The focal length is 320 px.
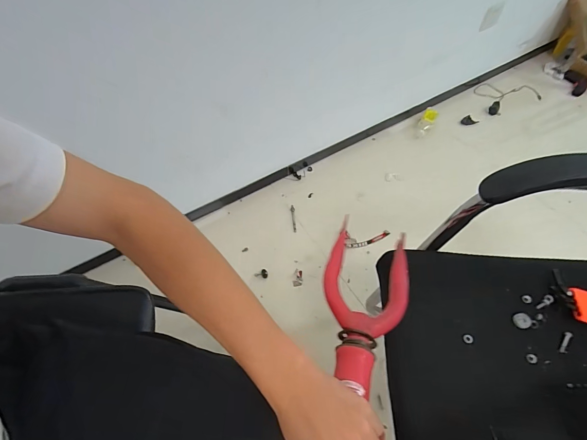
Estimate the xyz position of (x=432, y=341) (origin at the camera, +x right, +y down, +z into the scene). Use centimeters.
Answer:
(21.3, 18.7, 48.8)

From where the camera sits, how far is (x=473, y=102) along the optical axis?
1.469 meters

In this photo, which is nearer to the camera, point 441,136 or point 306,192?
point 306,192

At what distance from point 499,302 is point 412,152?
935 mm

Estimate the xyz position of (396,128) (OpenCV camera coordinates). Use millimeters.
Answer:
(450, -403, 1389)

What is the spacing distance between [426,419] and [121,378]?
0.405 metres

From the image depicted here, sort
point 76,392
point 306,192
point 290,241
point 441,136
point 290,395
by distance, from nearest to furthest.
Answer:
point 290,395
point 76,392
point 290,241
point 306,192
point 441,136

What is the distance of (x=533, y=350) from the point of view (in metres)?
0.456

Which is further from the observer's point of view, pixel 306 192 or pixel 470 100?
pixel 470 100

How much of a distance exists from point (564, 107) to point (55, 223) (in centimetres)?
204.7

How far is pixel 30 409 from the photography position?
0.362 meters

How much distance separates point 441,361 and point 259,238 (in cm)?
73.4

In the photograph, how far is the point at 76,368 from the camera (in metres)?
0.397

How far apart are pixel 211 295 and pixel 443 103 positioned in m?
1.559

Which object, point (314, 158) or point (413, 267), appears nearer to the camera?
point (413, 267)

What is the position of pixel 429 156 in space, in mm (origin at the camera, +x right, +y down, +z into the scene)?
(558, -264, 1303)

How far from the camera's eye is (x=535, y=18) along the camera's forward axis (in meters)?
1.388

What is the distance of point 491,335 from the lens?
480 mm

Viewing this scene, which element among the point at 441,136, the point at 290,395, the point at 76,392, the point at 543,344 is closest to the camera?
the point at 290,395

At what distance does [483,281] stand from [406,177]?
0.764 metres

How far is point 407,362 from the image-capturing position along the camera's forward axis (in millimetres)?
476

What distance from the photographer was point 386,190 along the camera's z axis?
1.196 m

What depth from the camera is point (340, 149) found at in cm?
132.4
